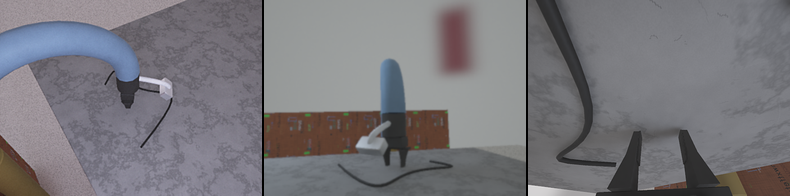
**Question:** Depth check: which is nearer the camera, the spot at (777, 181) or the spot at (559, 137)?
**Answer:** The spot at (559, 137).

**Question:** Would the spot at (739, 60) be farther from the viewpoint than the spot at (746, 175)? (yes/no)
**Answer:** No.

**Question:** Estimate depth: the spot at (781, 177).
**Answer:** 34.1 cm.

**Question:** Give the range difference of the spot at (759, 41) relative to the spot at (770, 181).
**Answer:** -28.9 cm.

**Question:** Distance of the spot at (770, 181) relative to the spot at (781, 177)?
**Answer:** 3.2 cm.

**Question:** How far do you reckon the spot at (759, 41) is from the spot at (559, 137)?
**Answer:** 19.2 cm.

